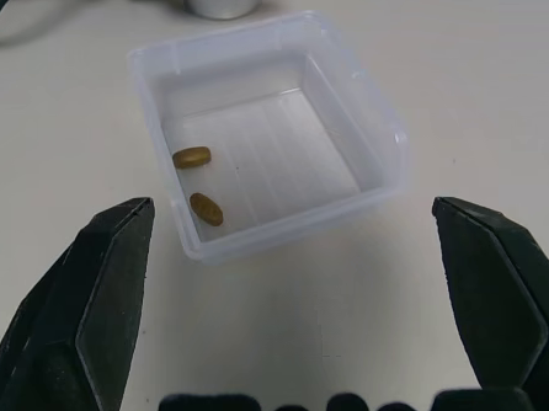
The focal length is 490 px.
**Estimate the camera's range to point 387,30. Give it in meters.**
About 0.324 m

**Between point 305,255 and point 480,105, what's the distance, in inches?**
About 5.8 in

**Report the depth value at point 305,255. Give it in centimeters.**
About 22.1 cm

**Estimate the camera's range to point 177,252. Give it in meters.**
About 0.219 m

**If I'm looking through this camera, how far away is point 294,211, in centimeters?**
About 22.9 cm

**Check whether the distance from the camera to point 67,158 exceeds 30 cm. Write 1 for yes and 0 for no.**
0

